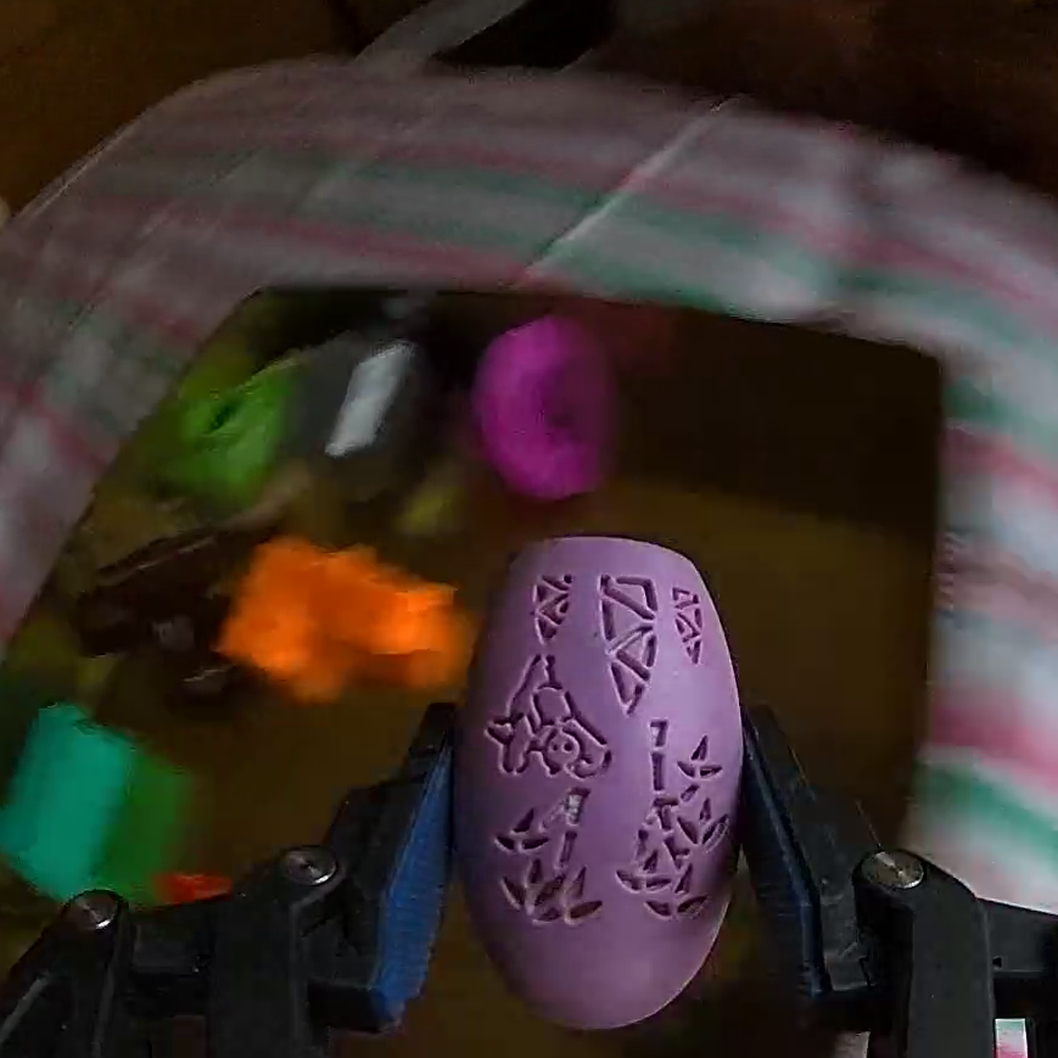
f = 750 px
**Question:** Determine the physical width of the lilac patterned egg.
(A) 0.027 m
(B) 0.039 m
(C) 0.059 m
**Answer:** B

